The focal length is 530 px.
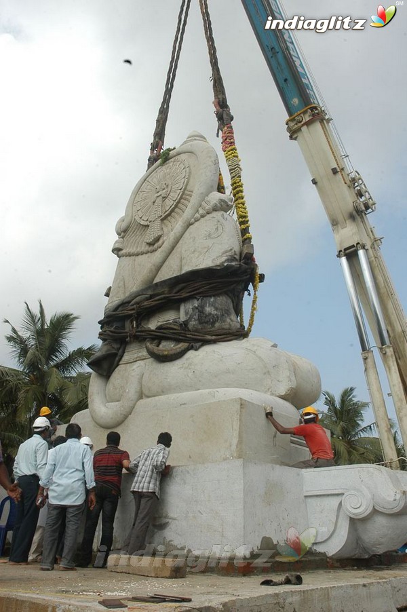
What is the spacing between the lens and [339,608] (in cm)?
312

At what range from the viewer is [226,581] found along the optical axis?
3469 mm

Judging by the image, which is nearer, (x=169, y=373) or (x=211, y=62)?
(x=169, y=373)

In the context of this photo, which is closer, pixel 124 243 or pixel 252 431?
pixel 252 431

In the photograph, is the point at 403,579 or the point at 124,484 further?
the point at 124,484

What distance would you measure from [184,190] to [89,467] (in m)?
3.98

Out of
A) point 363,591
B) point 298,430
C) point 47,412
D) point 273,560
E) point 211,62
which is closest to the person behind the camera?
point 363,591

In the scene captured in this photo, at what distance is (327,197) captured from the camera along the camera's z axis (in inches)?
550

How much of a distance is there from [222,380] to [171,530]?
1.50m

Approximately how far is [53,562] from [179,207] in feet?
14.6

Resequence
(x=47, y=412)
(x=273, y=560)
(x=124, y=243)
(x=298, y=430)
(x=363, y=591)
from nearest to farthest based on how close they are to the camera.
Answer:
(x=363, y=591), (x=273, y=560), (x=298, y=430), (x=47, y=412), (x=124, y=243)

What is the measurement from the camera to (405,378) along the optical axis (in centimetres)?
1258

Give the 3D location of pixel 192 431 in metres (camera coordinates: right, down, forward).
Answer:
(-0.10, 1.14, 4.85)

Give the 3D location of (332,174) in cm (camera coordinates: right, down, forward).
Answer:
(337, -342, 1391)

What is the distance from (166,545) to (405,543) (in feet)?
7.62

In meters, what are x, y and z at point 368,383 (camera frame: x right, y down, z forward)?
(3.76, 1.75, 12.14)

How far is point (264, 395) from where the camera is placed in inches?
202

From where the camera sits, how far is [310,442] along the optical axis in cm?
493

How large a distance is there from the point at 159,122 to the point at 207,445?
6541mm

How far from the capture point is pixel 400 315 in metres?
13.0

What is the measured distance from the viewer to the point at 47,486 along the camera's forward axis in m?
4.45

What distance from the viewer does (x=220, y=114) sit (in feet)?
27.8

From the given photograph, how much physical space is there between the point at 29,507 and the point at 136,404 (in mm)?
1487
